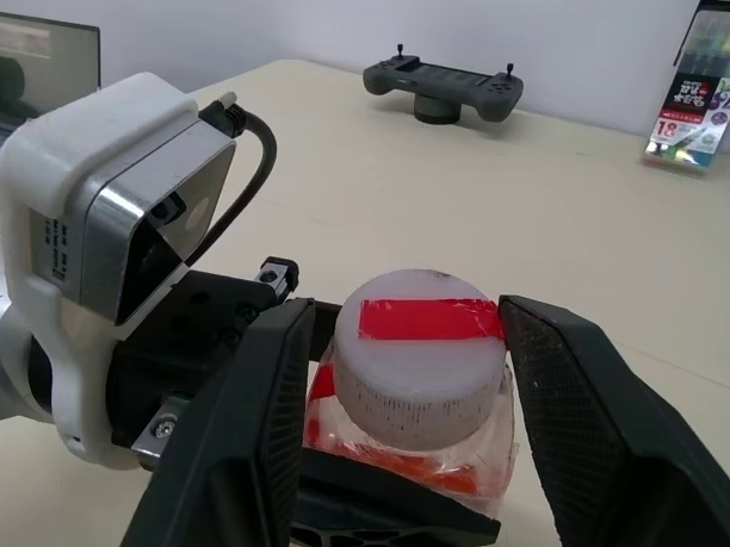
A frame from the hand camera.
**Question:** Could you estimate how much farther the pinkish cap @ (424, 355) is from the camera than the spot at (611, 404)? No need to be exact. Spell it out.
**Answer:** three centimetres

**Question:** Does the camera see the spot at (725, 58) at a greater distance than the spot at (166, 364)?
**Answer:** yes

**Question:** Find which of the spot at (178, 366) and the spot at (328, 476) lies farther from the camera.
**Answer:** the spot at (178, 366)

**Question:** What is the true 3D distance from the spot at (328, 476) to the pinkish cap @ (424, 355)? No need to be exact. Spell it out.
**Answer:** four centimetres

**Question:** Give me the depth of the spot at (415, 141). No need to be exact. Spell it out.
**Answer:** sixty centimetres

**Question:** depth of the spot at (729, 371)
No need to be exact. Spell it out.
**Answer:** thirty-one centimetres

